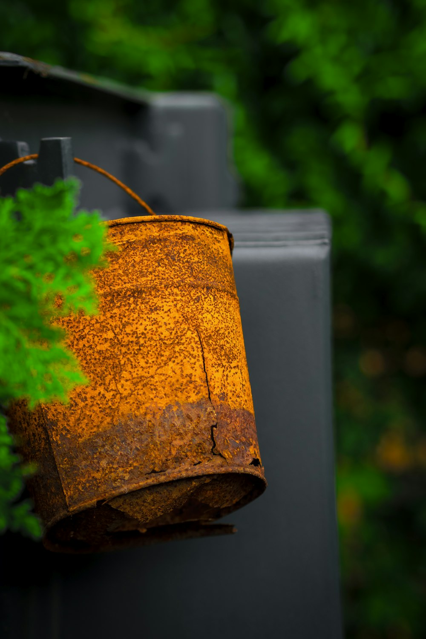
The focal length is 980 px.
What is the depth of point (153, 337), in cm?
66.0
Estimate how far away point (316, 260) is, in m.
0.839
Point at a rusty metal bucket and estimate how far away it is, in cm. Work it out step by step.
Location: (150, 399)
Edges: (114, 548), (191, 218)
Apparent size = sqrt((191 - 114)^2 + (548 - 218)^2) = 339 px
Physical size ≈ 23.0 cm
Depth = focal length * physical size / apparent size = 980 * 23.0 / 339 = 66.5 cm
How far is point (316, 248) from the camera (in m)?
0.852
